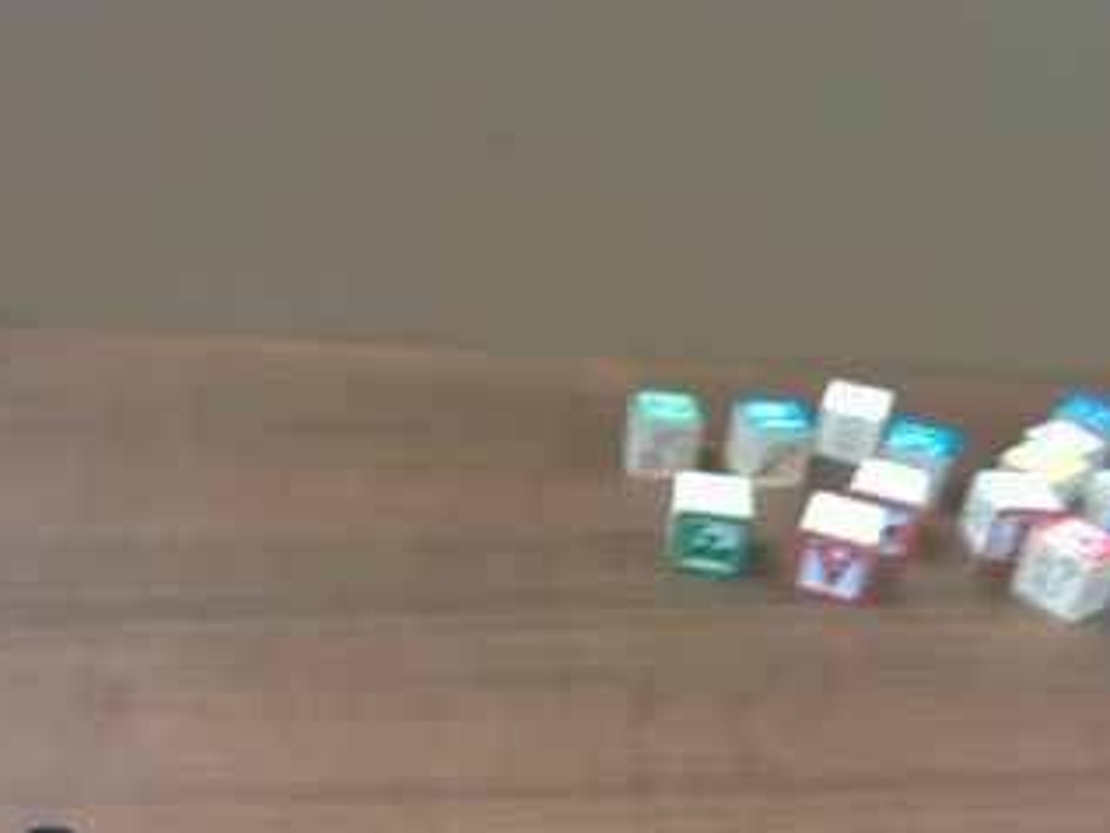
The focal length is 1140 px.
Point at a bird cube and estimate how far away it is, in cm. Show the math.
Pixel: (1069, 565)
Opposite edges: (1048, 614), (1092, 526)
Apparent size = √((1092 - 1048)² + (614 - 526)²) = 98 px
Real size ≈ 4.0 cm
Distance = focal length × real size / apparent size = 1140 × 4.0 / 98 = 46.5 cm
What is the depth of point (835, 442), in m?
0.554
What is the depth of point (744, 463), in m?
0.527
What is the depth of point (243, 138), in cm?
55.0
